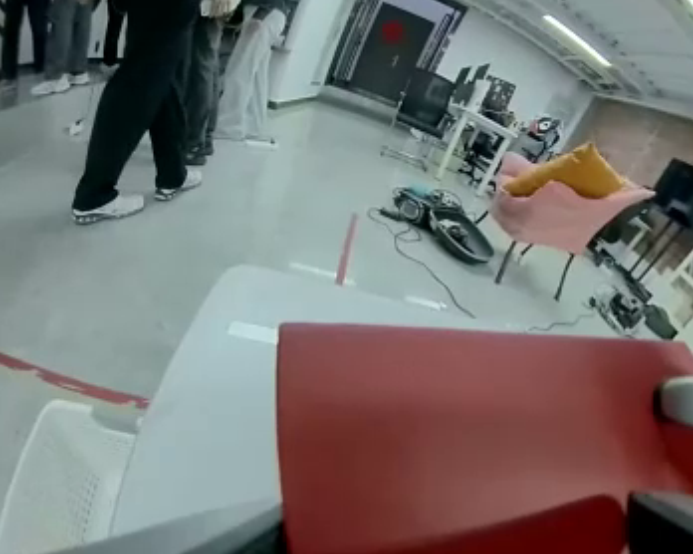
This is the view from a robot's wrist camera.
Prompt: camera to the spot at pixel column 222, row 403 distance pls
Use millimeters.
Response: Around 215 millimeters.

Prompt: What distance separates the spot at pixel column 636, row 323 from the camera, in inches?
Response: Around 56.3 inches.

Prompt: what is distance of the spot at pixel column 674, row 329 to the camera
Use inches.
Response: Around 63.7 inches.

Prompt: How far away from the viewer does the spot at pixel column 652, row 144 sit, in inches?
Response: Around 115.3 inches.

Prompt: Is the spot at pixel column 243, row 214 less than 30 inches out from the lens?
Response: No.

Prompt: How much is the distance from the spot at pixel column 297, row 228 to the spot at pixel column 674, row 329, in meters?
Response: Around 3.157 meters.

